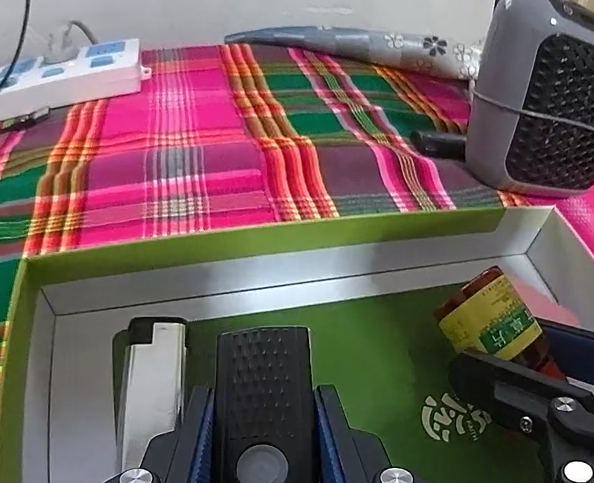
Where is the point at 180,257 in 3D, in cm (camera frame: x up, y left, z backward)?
(-0.6, 4.2, -14.8)

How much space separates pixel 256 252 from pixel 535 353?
10.6 centimetres

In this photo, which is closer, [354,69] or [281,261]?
[281,261]

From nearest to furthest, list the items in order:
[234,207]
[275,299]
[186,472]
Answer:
[186,472], [275,299], [234,207]

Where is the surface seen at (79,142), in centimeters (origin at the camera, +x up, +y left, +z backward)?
(6.7, 13.8, -24.2)

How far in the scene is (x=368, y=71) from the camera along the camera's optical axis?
0.37 meters

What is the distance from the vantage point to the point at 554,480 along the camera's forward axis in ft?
0.23

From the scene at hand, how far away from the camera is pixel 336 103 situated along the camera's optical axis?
30.9cm

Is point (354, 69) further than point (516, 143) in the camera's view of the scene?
Yes

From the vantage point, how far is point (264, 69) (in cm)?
35.0

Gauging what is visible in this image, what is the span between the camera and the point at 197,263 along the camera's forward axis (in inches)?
5.97

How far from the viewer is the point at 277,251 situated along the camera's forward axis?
15.9cm

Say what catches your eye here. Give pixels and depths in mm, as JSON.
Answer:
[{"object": "plaid cloth", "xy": [192, 152], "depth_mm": 234}, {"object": "round button", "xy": [261, 469], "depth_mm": 92}, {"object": "bottle", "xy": [496, 323], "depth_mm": 127}, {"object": "silver lighter", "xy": [152, 372], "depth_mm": 129}, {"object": "green-floored tray", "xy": [276, 262], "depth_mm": 162}]

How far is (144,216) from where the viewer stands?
0.650ft

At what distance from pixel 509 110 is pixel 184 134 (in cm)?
19.7

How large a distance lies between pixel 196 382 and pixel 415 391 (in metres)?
0.08

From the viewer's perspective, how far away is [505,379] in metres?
0.11

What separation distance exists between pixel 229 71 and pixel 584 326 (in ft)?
1.05
